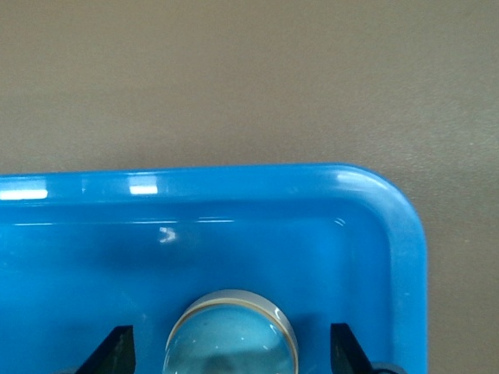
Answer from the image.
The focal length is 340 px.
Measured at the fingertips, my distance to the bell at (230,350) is 3 cm.
